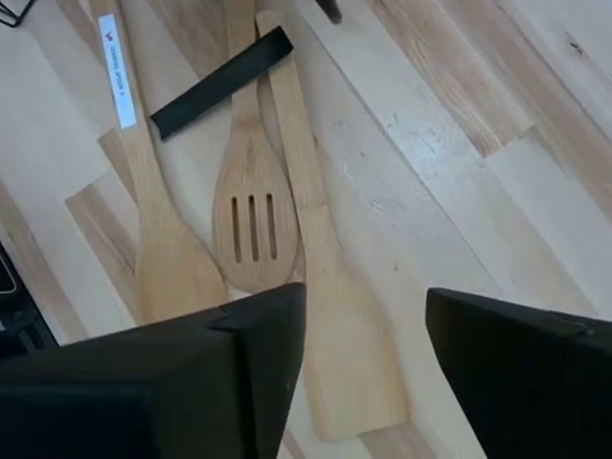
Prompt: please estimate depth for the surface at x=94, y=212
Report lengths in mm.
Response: about 308 millimetres

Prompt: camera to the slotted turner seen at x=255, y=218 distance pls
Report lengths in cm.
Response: about 29.3 centimetres

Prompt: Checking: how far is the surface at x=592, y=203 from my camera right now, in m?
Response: about 0.268 metres

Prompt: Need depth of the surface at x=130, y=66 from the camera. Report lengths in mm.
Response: about 313 millimetres

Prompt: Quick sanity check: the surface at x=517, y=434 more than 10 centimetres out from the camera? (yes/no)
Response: no

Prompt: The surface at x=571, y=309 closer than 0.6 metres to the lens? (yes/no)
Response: yes

